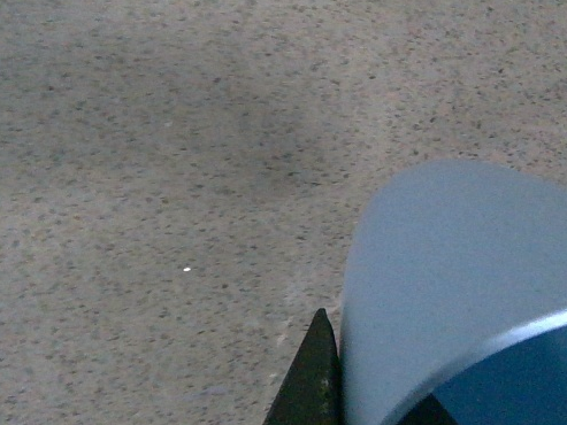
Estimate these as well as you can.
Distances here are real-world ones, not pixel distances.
distance pixel 254,149 to pixel 276,252	5.7 centimeters
pixel 408,41 ↔ pixel 290,191 distance	11.2 centimeters
depth reading for pixel 408,41	26.6 centimeters
distance from pixel 97,186 to pixel 370,14	18.1 centimeters
camera depth of pixel 97,186	24.5 centimeters
camera range to pixel 254,149	25.2 centimeters
